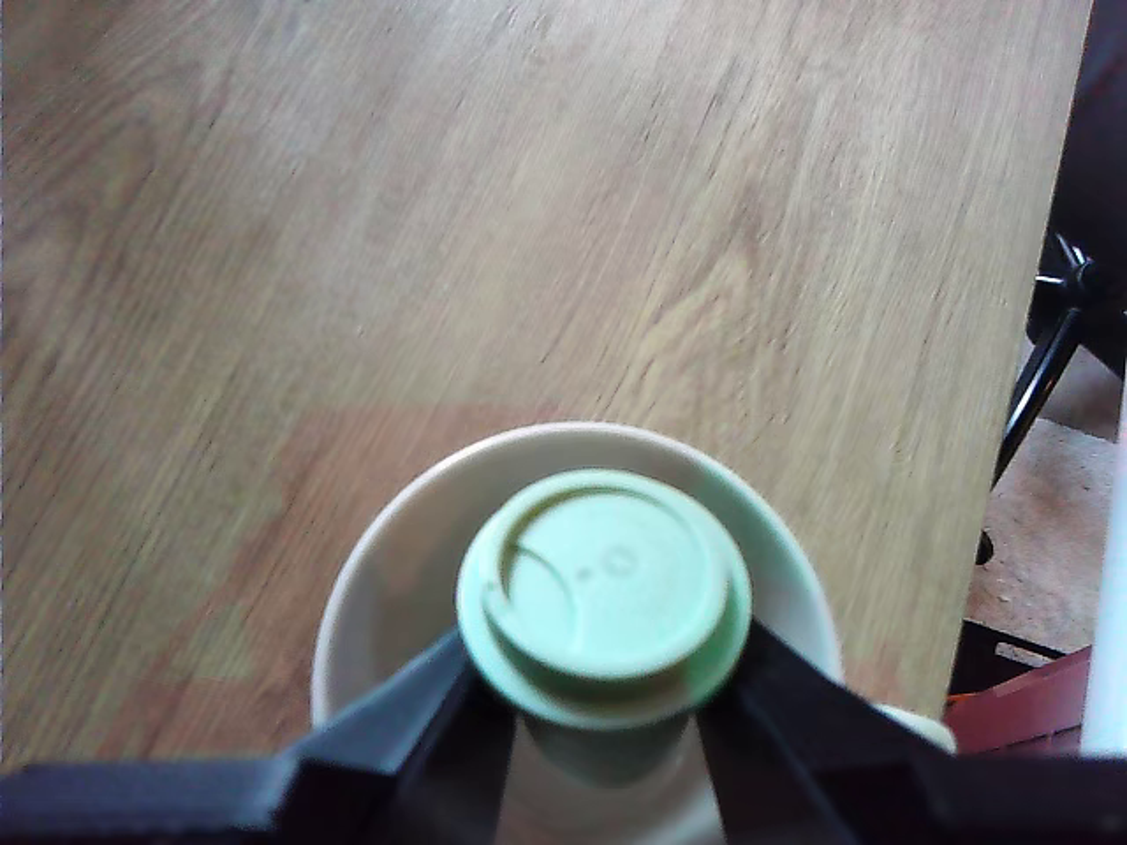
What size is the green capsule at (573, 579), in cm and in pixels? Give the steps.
True size: about 3.3 cm
Endpoints: (501, 507), (698, 703)
Size in pixels = sqrt((698 - 501)^2 + (703 - 507)^2) = 278 px
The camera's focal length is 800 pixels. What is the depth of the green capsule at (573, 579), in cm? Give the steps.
Distance = focal length * true size / size in pixels = 800 * 3.3 / 278 = 9.5 cm
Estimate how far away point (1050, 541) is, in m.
0.934
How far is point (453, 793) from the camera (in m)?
0.092
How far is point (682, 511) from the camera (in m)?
0.099
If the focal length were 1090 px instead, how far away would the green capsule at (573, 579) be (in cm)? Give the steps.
Distance = focal length * true size / size in pixels = 1090 * 3.3 / 278 = 12.9 cm
